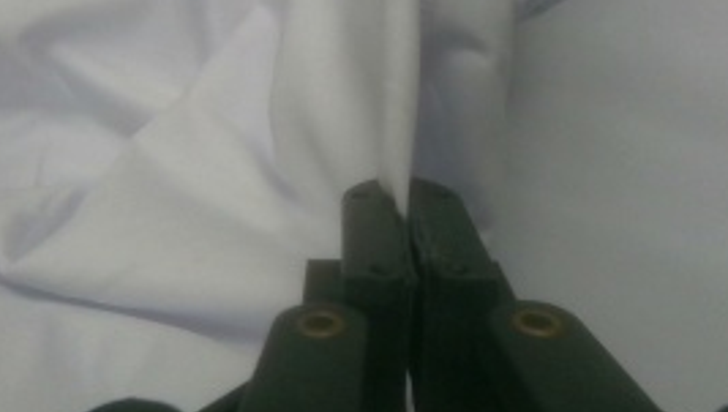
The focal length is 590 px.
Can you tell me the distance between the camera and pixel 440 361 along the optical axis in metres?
0.081

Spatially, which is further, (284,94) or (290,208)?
(290,208)

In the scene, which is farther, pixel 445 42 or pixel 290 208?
pixel 290 208

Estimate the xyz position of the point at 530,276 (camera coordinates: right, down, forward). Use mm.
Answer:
(43, 18, 156)

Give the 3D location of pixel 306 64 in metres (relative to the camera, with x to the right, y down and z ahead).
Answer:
(-0.013, -0.033, 0.136)

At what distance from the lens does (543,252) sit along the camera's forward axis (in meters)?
0.158

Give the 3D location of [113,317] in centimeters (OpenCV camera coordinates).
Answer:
(-7.3, 3.2, 17.0)

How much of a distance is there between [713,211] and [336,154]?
4.05 inches

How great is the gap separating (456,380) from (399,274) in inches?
0.64

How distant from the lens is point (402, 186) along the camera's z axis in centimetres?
10.6

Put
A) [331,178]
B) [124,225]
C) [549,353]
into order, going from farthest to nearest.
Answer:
[124,225], [331,178], [549,353]

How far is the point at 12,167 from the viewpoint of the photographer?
0.192 meters

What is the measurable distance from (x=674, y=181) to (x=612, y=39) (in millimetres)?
49

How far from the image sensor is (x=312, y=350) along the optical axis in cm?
6.8

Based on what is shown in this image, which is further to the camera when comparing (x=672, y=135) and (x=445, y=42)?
(x=672, y=135)

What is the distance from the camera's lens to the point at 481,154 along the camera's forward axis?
15.2cm

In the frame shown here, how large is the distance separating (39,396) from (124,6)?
125 millimetres

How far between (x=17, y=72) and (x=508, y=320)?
193mm

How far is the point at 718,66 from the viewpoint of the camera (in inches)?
6.88

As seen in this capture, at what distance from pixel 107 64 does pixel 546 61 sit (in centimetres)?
14.3

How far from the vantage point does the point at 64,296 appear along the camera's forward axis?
0.173m

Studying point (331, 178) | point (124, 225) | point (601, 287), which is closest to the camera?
point (331, 178)

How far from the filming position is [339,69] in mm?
130
